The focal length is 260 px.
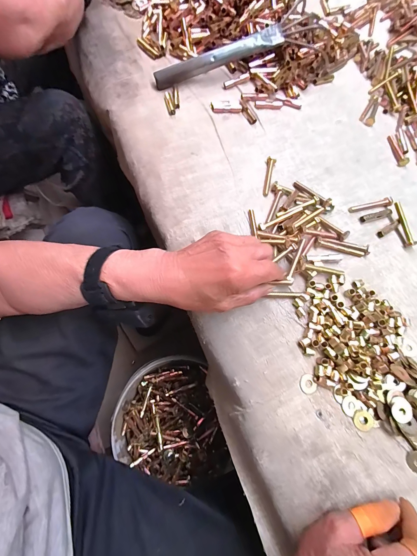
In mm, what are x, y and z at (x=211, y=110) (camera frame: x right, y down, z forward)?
(5, -280, 438)

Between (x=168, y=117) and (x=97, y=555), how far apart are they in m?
0.640

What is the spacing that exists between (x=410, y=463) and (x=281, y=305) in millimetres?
208

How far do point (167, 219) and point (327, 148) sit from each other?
292 mm

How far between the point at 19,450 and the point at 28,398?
7.9 cm

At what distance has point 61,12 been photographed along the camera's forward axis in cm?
40.4

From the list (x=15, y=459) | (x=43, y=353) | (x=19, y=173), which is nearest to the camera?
(x=15, y=459)

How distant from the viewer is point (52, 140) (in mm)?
515

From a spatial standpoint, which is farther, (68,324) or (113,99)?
(113,99)

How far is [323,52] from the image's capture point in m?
0.494

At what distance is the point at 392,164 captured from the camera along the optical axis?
42.5cm

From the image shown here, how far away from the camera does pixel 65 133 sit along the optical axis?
51.3 cm

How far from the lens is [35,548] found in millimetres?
268

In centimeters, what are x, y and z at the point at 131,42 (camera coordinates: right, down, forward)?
(-14.0, -42.8, 48.1)

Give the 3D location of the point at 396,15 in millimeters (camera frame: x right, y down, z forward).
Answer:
(390, -543, 537)

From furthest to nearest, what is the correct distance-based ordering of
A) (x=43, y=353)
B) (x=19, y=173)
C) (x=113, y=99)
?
(x=19, y=173), (x=113, y=99), (x=43, y=353)

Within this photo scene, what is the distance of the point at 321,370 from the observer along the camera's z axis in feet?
0.969

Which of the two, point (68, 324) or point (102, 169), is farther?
point (102, 169)

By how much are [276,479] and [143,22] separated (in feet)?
2.478

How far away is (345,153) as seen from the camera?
43.1 centimetres

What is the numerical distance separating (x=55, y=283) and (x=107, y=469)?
12.32 inches

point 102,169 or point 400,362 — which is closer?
point 400,362

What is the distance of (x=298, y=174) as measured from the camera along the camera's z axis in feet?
1.347
